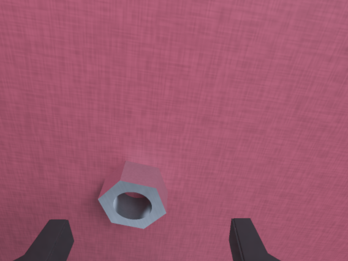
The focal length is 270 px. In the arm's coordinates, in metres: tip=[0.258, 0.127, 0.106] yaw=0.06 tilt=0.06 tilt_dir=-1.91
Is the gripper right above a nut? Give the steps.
Nut: at (129, 204)
Spot straight below the gripper: (163, 127)
Offset right in the picture ~ -0.025 m
Offset up in the picture ~ -0.058 m
Picture right, in the arm's axes = (cos(yaw), sin(yaw)) = (cos(0.06), sin(0.06)) = (0.998, 0.060)
Picture up, in the arm's axes = (-sin(yaw), cos(yaw)) = (-0.060, 0.998)
Move = offset right * picture right + offset up * picture up = -0.025 * (0.998, 0.060) + (-0.058) * (-0.060, 0.998) = (-0.021, -0.059) m
New position = tip + move = (0.258, 0.127) + (-0.021, -0.059) = (0.237, 0.068) m
Length of the move = sqrt((-0.021)**2 + (-0.059)**2) = 0.063 m
Lined up (within 0.02 m)? 0.063 >= 0.02, so no
